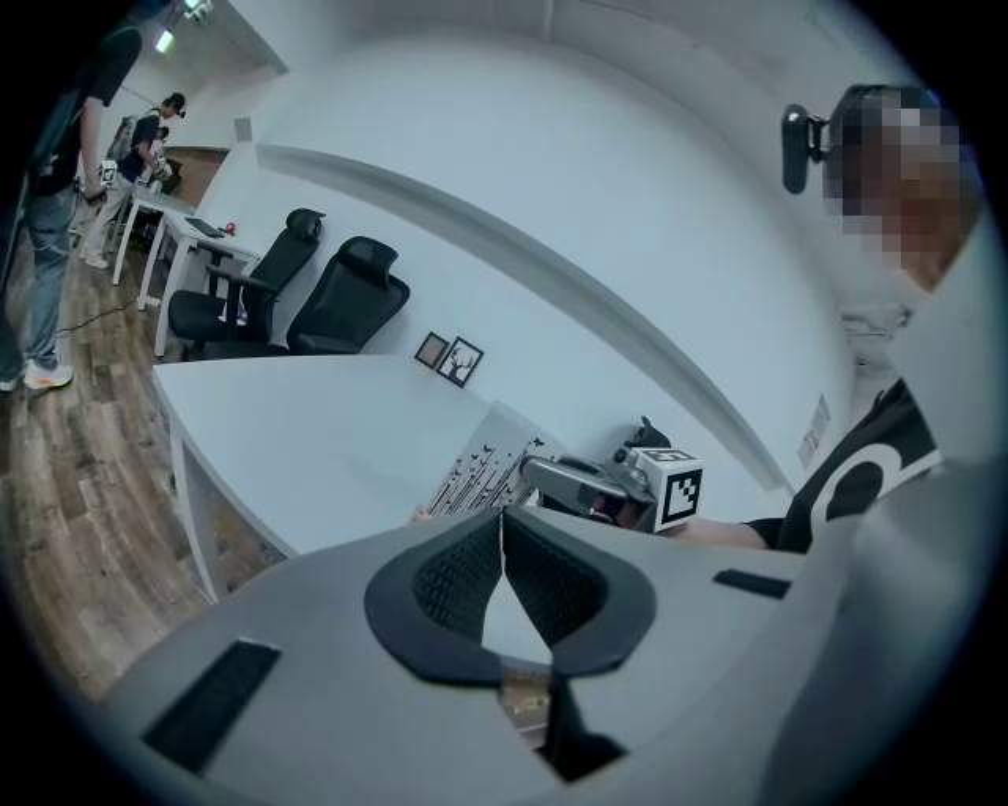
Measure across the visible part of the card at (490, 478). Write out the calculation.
Real span ≈ 7.5 cm
Endpoints: (458, 457), (519, 497)
Apparent span = √((519 - 458)² + (497 - 457)²) = 73 px
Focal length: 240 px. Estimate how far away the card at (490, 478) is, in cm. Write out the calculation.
Depth = focal length · real span / apparent span = 240 · 7.5 / 73 = 24.7 cm
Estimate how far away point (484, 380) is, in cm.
110.8
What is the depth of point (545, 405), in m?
1.12
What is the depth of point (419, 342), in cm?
108.7
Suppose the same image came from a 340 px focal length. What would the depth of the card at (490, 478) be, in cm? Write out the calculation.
Depth = focal length · real span / apparent span = 340 · 7.5 / 73 = 34.9 cm
